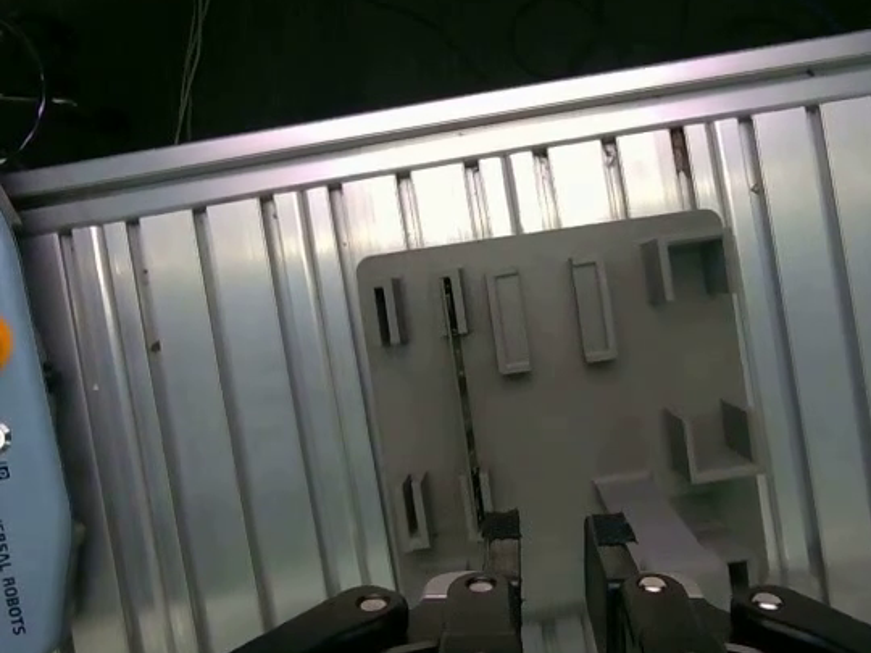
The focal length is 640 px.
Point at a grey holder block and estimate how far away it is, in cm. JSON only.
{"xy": [592, 299], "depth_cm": 34.8}
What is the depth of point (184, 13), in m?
1.17
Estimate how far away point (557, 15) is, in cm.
115.7
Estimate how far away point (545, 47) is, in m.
1.16
